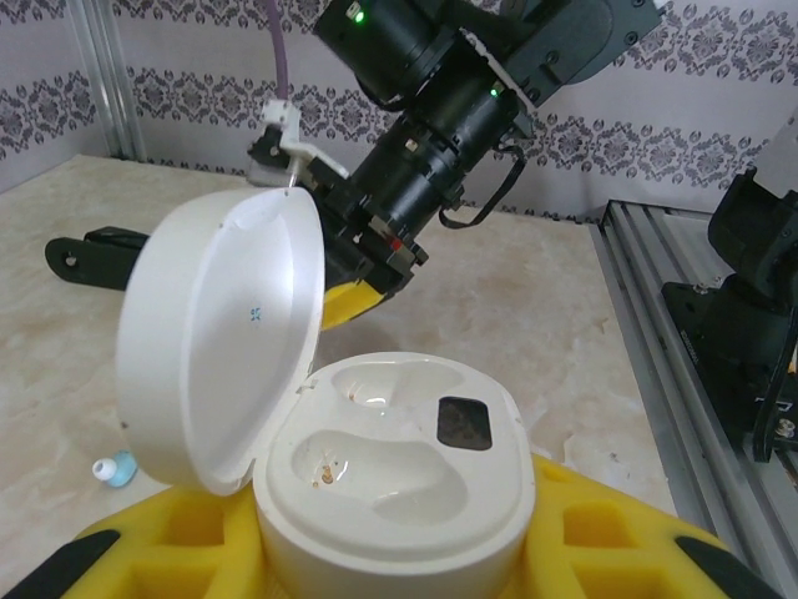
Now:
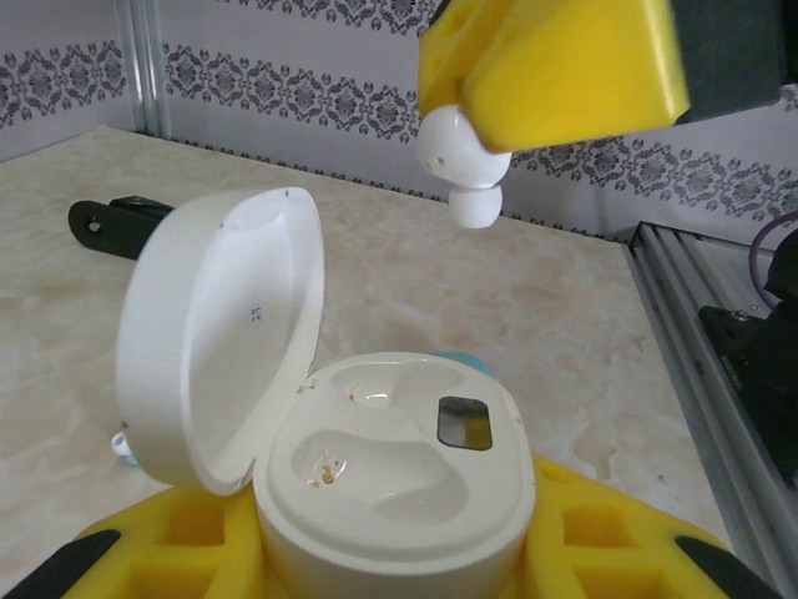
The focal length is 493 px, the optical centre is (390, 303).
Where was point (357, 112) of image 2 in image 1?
[322, 118]
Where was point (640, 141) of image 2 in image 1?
[600, 122]
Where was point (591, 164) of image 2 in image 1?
[555, 148]
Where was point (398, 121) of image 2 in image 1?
[363, 123]
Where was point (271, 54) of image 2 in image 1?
[233, 68]
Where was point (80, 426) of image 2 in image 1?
[66, 455]
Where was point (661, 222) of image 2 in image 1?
[630, 199]
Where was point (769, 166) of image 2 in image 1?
[730, 135]
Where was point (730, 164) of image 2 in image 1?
[690, 136]
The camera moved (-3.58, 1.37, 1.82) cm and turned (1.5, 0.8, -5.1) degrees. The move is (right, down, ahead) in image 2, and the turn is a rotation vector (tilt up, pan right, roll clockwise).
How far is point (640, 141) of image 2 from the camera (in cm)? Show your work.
Match in image 1: (600, 122)
Lens distortion: small
Without the rotation = (600, 122) rotated by (-1.5, -0.8, 5.1) degrees = (605, 156)
Parallax in x = 605 − 640 = -35 px
Pixels from centre = 605 − 390 = 215 px
Depth = (focal length × move right − pixels from centre × move ahead) ÷ parallax = (493 × (-3.58) − 215 × 1.82) ÷ (-35) = (-1764.94 − 391.3) ÷ (-35) = -2156.24 ÷ (-35) = 61.6 cm
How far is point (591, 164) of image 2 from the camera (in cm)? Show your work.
Match in image 1: (555, 148)
Lens distortion: small
Without the rotation = (555, 148) rotated by (-1.5, -0.8, 5.1) degrees = (559, 177)
Parallax in x = 559 − 591 = -32 px
Pixels from centre = 559 − 390 = 169 px
Depth = (focal length × move right − pixels from centre × move ahead) ÷ parallax = (493 × (-3.58) − 169 × 1.82) ÷ (-32) = (-1764.94 − 307.58) ÷ (-32) = -2072.52 ÷ (-32) = 64.8 cm
